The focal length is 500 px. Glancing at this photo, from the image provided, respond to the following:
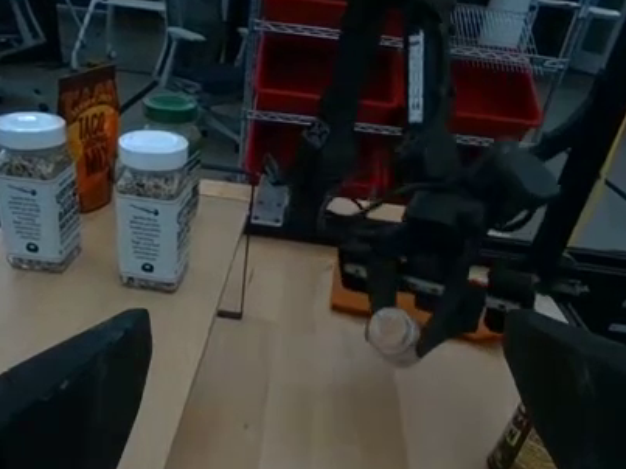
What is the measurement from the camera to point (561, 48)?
7.141 feet

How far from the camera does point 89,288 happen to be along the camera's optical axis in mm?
347

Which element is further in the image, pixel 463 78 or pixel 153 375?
pixel 463 78

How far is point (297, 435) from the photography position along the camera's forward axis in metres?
0.43

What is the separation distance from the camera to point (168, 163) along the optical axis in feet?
1.03

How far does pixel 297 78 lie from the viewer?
2030 millimetres

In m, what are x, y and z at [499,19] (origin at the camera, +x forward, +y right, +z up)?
(2.230, 0.804, 0.931)

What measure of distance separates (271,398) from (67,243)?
232 millimetres

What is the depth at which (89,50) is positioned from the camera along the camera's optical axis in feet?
14.14

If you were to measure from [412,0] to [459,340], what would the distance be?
379mm

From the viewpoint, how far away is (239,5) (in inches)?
128.93

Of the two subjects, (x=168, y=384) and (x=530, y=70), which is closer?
(x=168, y=384)

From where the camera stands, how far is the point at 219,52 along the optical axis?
3.25 m

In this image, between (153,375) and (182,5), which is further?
(182,5)

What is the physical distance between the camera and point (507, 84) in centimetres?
211.4

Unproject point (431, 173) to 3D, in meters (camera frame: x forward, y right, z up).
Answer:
(0.524, 0.120, 0.063)

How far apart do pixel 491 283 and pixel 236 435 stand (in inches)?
10.24

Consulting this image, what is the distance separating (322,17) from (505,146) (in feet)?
5.05

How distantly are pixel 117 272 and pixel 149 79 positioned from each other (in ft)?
13.13

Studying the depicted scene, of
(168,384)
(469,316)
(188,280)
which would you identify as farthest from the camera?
(469,316)

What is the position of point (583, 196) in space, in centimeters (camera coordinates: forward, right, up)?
(71.4, 37.3, 5.2)

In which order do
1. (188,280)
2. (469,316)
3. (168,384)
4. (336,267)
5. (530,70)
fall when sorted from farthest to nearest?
(530,70)
(336,267)
(469,316)
(188,280)
(168,384)

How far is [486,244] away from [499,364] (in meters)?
0.27
